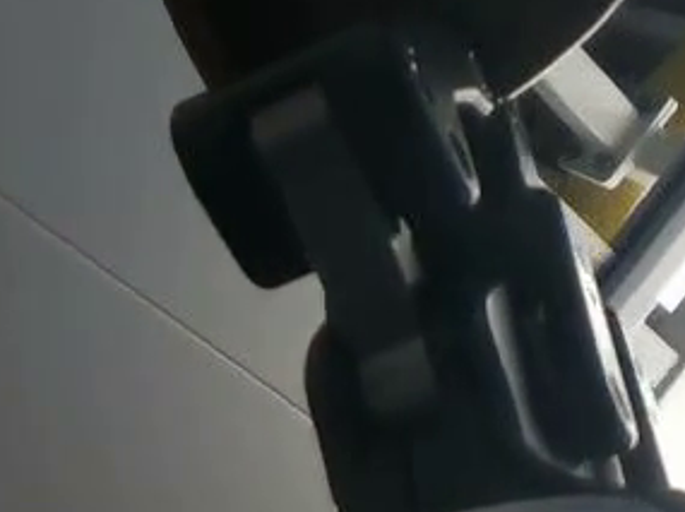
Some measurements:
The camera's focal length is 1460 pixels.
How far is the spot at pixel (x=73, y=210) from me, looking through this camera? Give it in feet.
5.1 feet from the camera.

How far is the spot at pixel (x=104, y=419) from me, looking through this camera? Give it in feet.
Depth: 5.5 feet.

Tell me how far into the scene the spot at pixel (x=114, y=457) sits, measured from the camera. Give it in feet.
About 5.6 feet.

